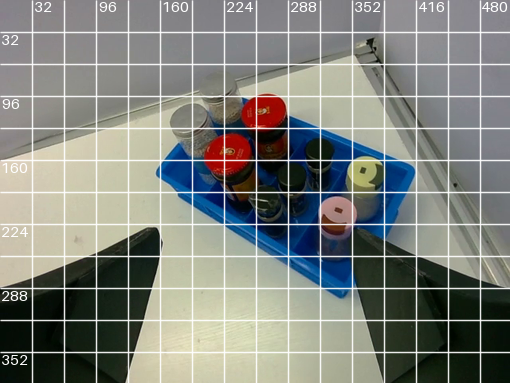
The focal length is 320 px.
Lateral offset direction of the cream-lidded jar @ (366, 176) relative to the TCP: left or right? Right.
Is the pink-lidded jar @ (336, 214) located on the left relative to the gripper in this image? No.
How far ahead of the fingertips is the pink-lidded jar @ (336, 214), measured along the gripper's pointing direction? Around 14.8 centimetres.
